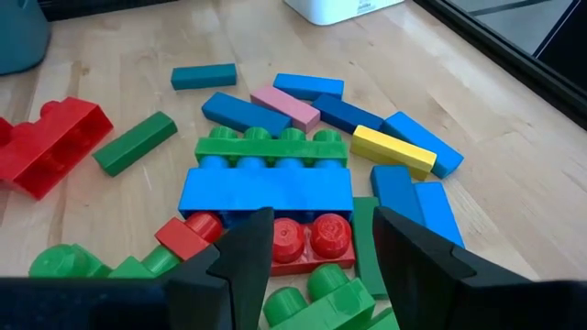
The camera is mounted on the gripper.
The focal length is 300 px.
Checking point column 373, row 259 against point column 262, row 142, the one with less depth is point column 373, row 259.
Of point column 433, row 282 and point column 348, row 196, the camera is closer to point column 433, row 282.
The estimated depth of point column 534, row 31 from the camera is 194.7 cm.
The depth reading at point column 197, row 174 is 23.2 cm.
